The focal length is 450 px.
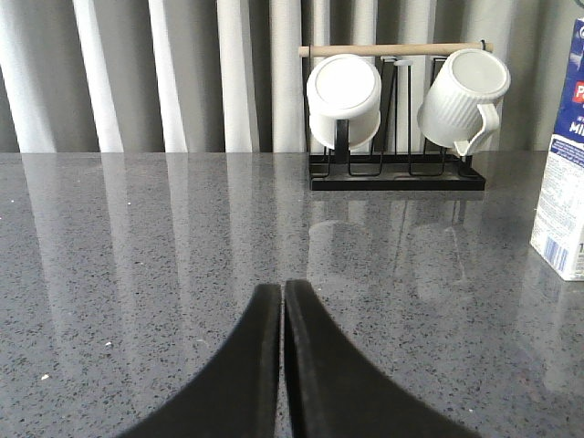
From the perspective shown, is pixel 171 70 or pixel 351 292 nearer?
pixel 351 292

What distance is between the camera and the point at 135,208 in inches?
21.25

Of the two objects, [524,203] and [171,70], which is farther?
[171,70]

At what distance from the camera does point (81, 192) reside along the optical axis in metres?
0.601

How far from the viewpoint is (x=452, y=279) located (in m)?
0.374

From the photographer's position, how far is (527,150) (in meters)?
0.771

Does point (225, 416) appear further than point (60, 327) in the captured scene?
No

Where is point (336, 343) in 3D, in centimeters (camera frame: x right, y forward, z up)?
(0.8, 8.1, -2.6)

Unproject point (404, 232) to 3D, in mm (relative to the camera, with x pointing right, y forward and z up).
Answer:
(115, 461, -34)

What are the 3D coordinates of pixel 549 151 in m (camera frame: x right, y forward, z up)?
(0.228, 0.401, 0.042)

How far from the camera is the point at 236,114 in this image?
75.6cm

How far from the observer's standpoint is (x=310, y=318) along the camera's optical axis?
0.299 feet

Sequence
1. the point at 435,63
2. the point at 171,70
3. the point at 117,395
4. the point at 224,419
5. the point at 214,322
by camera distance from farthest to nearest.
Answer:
the point at 171,70 > the point at 435,63 > the point at 214,322 > the point at 117,395 > the point at 224,419

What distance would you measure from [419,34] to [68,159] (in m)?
0.606

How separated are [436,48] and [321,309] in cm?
55.8

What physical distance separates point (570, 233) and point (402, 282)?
0.139m

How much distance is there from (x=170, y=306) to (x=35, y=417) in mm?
115

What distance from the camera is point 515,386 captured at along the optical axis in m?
0.263

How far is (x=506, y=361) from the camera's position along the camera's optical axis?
0.927ft

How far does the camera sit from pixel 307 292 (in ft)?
0.341

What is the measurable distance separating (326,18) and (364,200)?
11.87 inches

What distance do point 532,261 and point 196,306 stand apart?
11.59 inches

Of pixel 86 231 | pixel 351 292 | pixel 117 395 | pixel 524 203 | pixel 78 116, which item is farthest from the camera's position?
pixel 78 116
